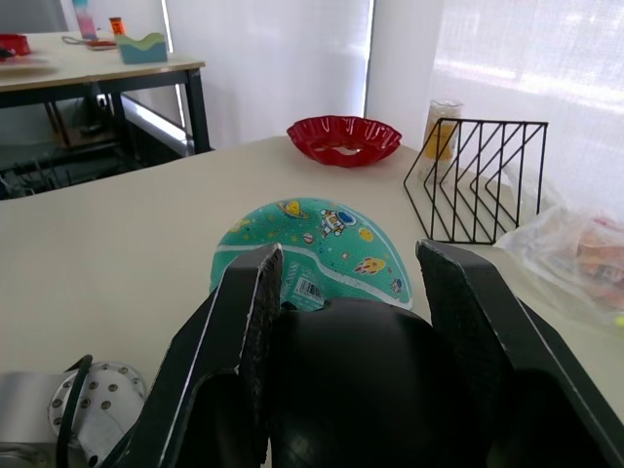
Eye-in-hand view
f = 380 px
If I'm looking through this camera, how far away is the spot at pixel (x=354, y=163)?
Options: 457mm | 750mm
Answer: 750mm
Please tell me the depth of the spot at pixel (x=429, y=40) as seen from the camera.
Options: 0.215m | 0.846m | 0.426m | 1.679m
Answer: 0.846m
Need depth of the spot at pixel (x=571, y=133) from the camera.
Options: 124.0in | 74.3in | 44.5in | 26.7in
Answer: 26.7in
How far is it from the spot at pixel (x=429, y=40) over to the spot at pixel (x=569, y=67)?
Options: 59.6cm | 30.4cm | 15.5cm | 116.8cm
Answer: 30.4cm
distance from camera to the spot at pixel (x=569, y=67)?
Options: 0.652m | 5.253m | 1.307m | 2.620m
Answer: 0.652m
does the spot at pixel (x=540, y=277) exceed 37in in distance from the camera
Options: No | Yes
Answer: No
